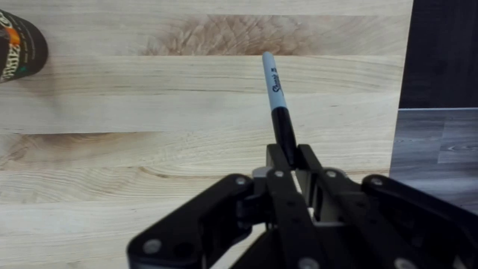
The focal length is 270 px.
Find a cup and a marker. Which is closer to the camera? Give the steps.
Cup: pixel (28, 52), depth ~ 25.6 cm
Marker: pixel (276, 88), depth ~ 19.5 cm
Comparison: 19.5 < 25.6
Closer to the camera: marker
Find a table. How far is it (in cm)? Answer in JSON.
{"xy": [123, 111], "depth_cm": 31.1}
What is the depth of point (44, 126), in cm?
30.8
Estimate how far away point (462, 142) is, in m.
1.235
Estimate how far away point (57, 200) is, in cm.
33.0
